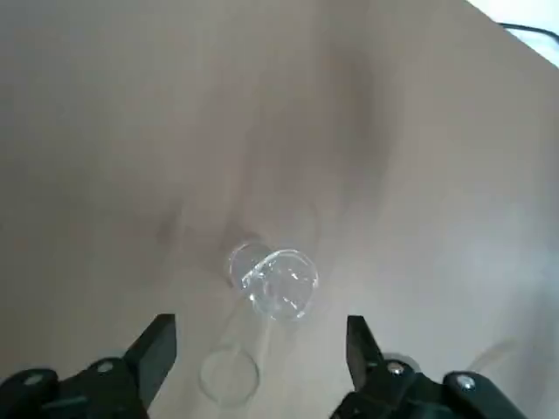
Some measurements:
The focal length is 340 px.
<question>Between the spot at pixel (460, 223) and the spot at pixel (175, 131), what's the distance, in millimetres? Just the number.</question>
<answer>304</answer>
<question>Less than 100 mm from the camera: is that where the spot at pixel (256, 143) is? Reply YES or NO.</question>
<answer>NO</answer>
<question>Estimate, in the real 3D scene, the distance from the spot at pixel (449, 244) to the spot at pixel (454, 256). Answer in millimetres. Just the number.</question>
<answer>16</answer>
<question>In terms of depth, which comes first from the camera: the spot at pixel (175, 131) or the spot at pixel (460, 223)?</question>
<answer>spot at pixel (175, 131)</answer>
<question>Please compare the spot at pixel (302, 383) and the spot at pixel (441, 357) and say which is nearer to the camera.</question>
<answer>spot at pixel (302, 383)</answer>
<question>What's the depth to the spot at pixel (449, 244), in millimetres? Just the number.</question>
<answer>359</answer>
